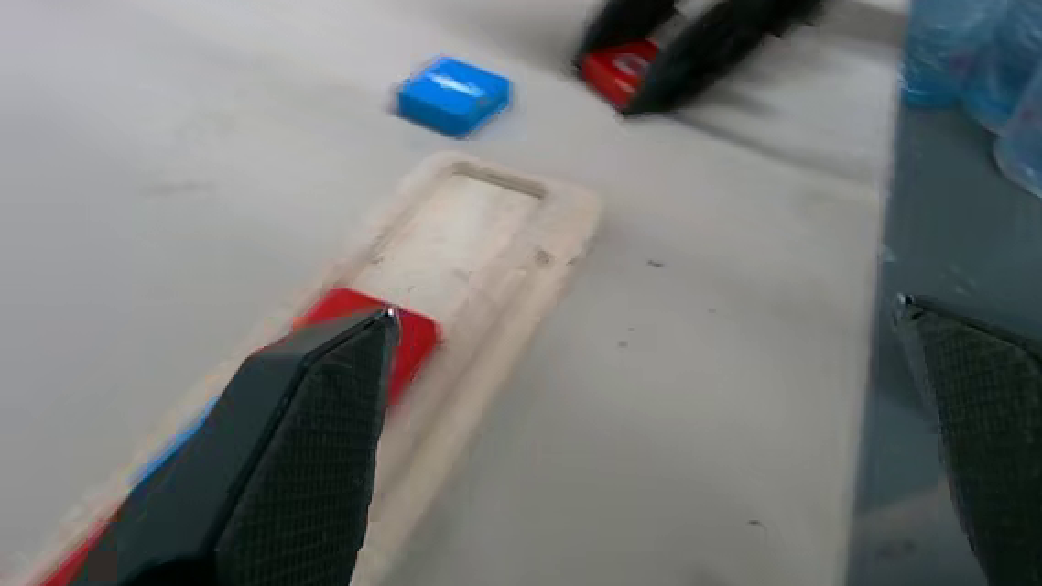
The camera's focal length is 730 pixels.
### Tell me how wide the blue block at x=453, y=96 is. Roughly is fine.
It's about 32 millimeters across.

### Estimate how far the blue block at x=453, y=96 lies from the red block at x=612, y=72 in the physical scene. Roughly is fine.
approx 62 millimeters

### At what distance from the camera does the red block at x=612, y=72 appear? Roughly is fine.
268 millimeters, roughly.

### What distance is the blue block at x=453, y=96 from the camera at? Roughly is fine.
Looks like 244 millimeters.

